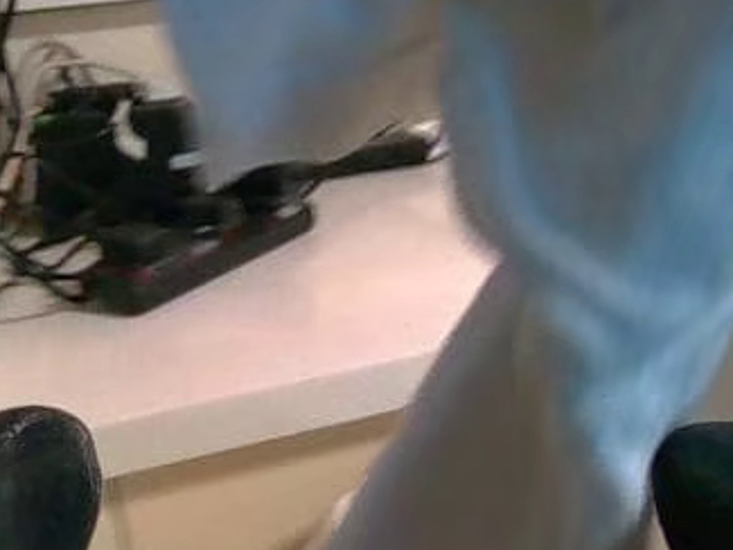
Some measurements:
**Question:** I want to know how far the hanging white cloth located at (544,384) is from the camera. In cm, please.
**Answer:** It's 9.0 cm away.

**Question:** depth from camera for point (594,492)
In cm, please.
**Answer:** Point (594,492) sits about 9.2 cm away.

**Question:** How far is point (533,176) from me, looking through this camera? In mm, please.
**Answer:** It's about 88 mm away.

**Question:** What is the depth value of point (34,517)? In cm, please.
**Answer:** About 7.9 cm from the camera.

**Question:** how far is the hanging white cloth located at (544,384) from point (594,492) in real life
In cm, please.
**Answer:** I'd say 1.3 cm.

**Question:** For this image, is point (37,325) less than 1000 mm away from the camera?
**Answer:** yes

